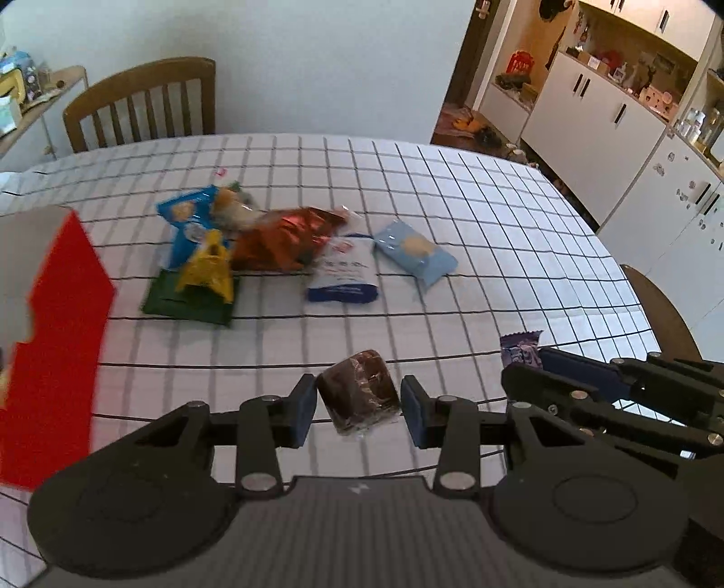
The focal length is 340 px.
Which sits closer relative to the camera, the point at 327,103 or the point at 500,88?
the point at 327,103

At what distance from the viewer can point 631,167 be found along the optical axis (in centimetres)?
129.9

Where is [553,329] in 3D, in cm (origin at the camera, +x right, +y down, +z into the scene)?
(22.0, 3.2, 33.7)

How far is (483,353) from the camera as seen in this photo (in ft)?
1.001

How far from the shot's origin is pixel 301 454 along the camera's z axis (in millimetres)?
227

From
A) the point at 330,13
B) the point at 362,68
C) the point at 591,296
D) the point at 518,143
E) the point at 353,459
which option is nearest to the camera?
the point at 353,459

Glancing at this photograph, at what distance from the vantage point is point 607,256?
1.477 ft

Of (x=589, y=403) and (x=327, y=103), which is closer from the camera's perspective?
(x=589, y=403)

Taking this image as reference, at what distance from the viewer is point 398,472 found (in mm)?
231

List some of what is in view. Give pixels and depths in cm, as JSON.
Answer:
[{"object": "checked table", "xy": [474, 253], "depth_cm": 38.4}, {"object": "brown wrapped cake", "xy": [357, 390], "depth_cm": 13.5}]

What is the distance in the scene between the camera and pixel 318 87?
3.170ft

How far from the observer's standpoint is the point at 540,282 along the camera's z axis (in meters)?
0.378

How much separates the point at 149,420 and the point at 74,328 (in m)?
0.094

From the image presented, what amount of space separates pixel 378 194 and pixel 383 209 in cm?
2.9

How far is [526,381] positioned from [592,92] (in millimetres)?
2256

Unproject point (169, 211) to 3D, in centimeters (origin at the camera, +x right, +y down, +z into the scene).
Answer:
(-19.0, -9.1, 29.5)

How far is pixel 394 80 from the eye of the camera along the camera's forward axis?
993mm

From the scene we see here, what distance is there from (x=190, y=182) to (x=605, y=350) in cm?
56.4
